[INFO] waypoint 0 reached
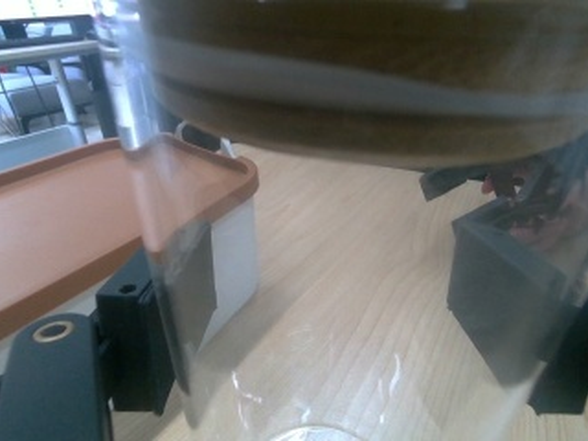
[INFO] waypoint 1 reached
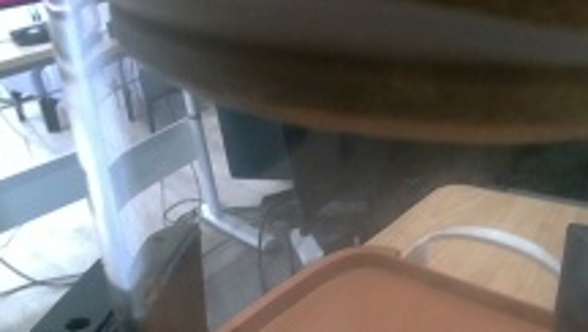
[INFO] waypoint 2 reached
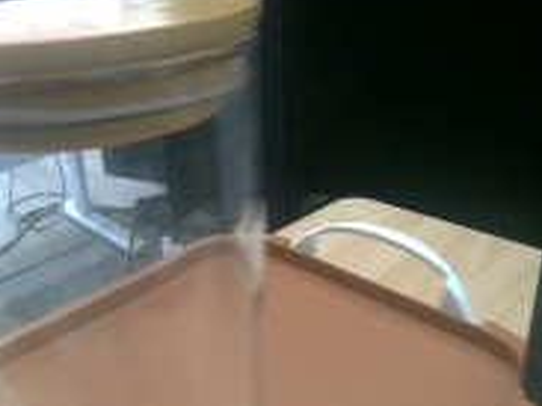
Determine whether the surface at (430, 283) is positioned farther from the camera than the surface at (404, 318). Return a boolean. True
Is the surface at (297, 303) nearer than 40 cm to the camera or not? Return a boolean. True
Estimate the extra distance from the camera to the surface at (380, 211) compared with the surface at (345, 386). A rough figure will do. 37 cm.
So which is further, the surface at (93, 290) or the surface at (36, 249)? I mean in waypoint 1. The surface at (36, 249).
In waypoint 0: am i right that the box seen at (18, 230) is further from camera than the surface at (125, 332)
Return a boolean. True
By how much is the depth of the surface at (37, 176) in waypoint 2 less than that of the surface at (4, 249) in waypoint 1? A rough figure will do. 211 cm.
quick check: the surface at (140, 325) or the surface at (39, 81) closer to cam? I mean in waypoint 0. The surface at (140, 325).
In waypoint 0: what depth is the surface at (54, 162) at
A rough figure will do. 32 cm.
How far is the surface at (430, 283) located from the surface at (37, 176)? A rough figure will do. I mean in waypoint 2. 44 cm.
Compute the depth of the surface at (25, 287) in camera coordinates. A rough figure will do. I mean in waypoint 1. 195 cm.
